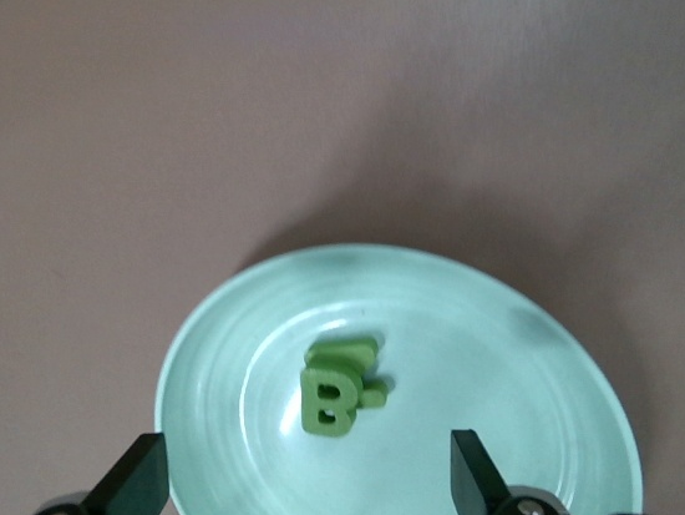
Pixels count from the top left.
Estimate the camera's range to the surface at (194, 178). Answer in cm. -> Around 21.0 cm.
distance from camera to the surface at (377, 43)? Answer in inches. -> Around 7.0 in.
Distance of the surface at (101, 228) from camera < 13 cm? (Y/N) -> N.
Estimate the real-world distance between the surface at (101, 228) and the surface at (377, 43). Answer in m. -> Around 0.152 m.
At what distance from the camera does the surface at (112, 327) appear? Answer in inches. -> Around 9.5 in.
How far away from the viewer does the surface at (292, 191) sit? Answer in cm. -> Around 20.0 cm.
